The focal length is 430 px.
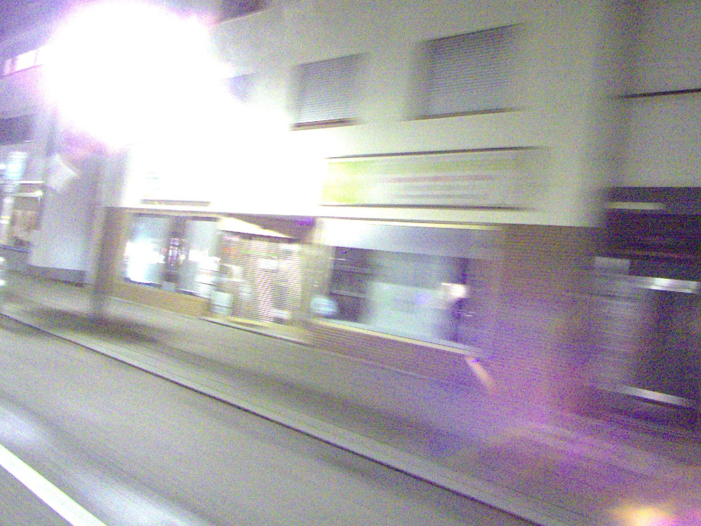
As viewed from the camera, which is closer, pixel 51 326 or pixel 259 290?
pixel 51 326

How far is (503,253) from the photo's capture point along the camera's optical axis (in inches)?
262

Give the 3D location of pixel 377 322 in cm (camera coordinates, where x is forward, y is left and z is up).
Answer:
(848, -54, -114)

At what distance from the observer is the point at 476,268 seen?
12259mm

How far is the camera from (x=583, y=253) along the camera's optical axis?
6000 millimetres

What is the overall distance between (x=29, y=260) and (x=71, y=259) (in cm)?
121

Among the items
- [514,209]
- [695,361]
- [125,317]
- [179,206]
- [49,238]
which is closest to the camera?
[514,209]

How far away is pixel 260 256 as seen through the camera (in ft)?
33.2

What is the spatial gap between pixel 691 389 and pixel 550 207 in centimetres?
396

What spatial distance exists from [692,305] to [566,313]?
114 inches

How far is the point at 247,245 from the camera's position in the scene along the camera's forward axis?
10.3 metres

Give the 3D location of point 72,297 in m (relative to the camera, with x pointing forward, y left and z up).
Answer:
(11.40, 7.15, -0.86)

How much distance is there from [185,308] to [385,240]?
216 inches

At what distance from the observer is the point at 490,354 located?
257 inches

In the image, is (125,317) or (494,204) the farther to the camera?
(125,317)

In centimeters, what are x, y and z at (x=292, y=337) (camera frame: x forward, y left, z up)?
(914, 122, -152)

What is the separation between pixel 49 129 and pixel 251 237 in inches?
419

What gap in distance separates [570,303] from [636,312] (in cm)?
244

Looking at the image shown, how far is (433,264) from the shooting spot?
7949mm

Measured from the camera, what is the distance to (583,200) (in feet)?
20.0

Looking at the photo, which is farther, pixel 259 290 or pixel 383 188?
pixel 259 290

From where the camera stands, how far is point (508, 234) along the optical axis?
661cm

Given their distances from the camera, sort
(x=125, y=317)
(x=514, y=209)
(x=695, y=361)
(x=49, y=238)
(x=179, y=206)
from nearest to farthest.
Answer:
(x=514, y=209) → (x=695, y=361) → (x=125, y=317) → (x=179, y=206) → (x=49, y=238)
